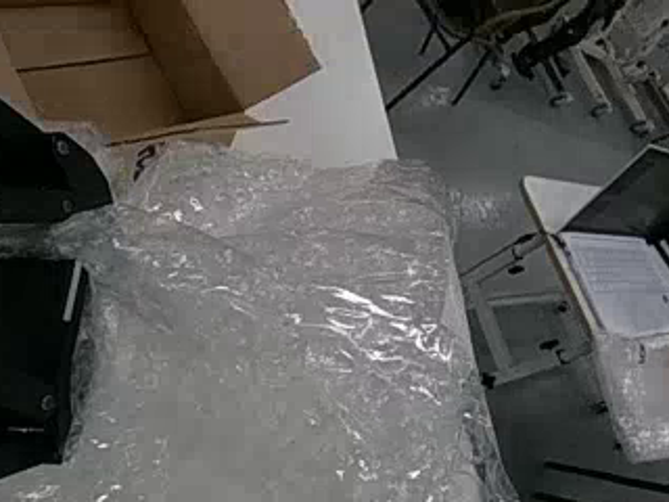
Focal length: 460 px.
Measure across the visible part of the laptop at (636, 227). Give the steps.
Real span ≈ 36.0 cm
Edges: (612, 331), (656, 148)
Span in the image = √((656 − 612)² + (331 − 148)²) = 188 px
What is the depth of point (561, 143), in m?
2.976
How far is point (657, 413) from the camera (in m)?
0.829
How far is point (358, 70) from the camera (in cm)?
68.5
